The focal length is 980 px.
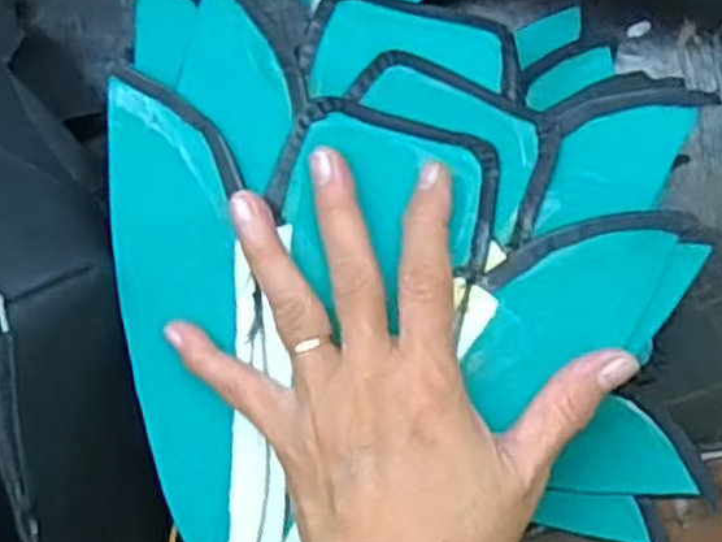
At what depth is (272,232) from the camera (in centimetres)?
36.9

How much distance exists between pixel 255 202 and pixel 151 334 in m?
0.068

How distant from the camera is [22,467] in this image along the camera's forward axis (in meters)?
0.364

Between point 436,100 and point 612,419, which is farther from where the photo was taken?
point 612,419

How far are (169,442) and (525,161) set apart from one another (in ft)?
0.588

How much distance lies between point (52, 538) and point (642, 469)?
247mm

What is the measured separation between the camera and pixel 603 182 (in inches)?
15.05

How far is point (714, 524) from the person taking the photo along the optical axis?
1.417 feet

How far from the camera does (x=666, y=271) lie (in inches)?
14.80

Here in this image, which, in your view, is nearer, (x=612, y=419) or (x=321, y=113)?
(x=321, y=113)

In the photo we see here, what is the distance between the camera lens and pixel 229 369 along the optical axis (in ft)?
1.229

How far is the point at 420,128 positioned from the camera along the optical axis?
384mm

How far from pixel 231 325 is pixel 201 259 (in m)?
0.028

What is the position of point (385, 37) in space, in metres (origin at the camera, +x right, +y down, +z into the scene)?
(0.009, -0.094, 0.394)

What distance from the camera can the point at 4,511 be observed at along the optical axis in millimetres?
367

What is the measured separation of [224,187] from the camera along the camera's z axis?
37.5cm

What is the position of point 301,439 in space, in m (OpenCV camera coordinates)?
(-0.022, 0.061, 0.357)

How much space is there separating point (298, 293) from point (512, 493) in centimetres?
10.5

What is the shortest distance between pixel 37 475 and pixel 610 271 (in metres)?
0.230

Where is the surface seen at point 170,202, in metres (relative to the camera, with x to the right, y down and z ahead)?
(-0.074, -0.027, 0.378)

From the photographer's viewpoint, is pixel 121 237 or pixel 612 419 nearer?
pixel 121 237
